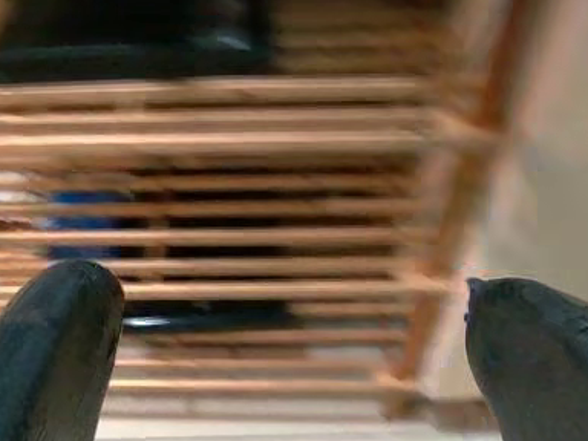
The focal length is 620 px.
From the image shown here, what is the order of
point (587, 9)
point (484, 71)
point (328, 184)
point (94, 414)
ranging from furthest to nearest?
point (328, 184) → point (484, 71) → point (587, 9) → point (94, 414)

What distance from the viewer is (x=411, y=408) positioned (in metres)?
0.845

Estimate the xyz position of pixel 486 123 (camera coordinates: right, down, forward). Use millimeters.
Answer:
(153, -78, 510)

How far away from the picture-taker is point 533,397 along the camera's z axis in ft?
0.279

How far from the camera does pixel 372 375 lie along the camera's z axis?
2.800ft

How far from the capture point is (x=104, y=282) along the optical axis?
93 millimetres

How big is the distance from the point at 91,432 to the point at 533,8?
438 millimetres

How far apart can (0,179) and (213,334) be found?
0.353 m

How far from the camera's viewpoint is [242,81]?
0.542 meters

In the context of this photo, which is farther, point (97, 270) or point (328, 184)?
point (328, 184)

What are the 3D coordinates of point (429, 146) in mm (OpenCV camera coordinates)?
(111, -62, 521)

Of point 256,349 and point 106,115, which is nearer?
point 106,115

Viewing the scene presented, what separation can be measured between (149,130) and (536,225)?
346mm

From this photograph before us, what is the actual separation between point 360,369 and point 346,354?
0.031m

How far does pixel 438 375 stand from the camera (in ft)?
2.476

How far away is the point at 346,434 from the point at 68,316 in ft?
2.648

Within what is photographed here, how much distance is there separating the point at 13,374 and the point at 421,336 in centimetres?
69.6

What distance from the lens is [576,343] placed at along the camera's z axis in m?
0.076

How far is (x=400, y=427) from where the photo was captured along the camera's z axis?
839mm

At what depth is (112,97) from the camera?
21.25 inches

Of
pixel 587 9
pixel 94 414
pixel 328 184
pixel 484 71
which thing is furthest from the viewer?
pixel 328 184

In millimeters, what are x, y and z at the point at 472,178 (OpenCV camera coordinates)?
(154, -37, 551)

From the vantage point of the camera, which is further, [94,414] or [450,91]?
[450,91]
